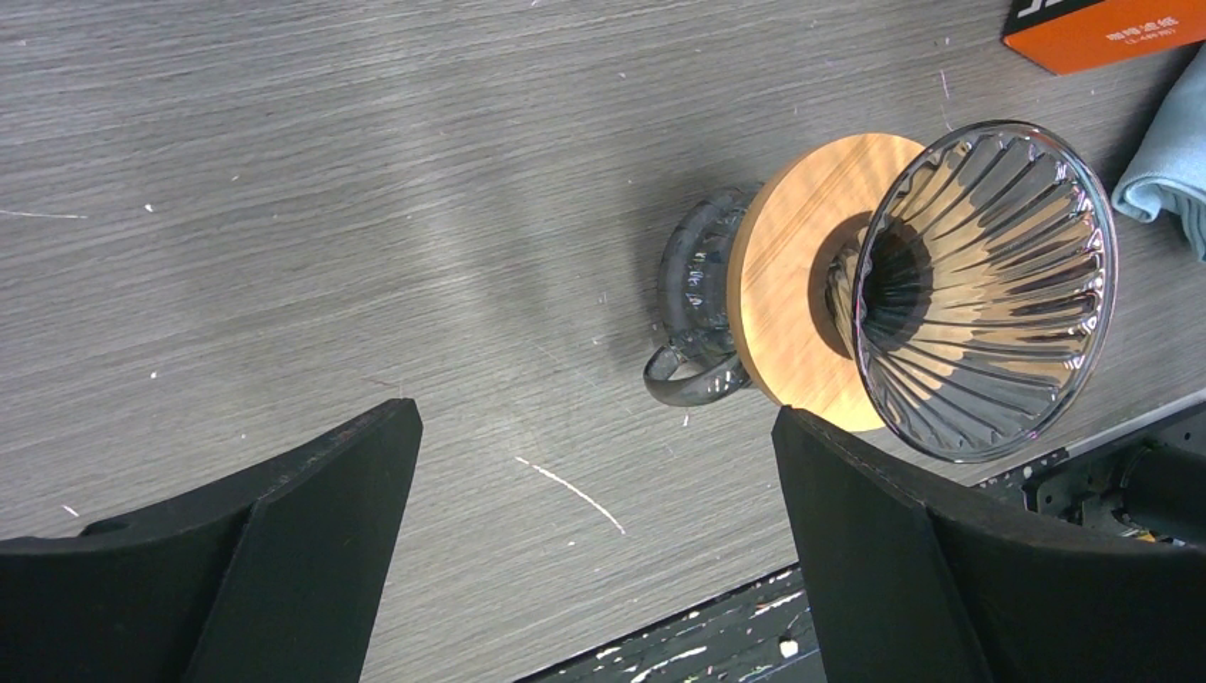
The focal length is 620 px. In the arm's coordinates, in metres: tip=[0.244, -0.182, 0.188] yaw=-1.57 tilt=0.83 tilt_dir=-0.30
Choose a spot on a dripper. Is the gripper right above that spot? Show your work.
Dripper: at (982, 285)
Going straight down, the gripper lands at: (494, 352)
Gap right in the image: about 0.171 m
Gap up in the image: about 0.033 m
Image right, in the arm's axes = (cos(yaw), sin(yaw)) = (cos(-1.57), sin(-1.57)) = (0.001, -1.000)
Image up, in the arm's axes = (-sin(yaw), cos(yaw)) = (1.000, 0.001)
Move = gap right * image right + gap up * image up = 0.171 * (0.001, -1.000) + 0.033 * (1.000, 0.001) = (0.033, -0.171) m
Goal = tip + move = (0.244, -0.182) + (0.033, -0.171) = (0.277, -0.353) m
Length of the move = sqrt(0.033^2 + (-0.171)^2) = 0.174 m
Lined up (within 0.02 m)? 0.174 >= 0.02, so no
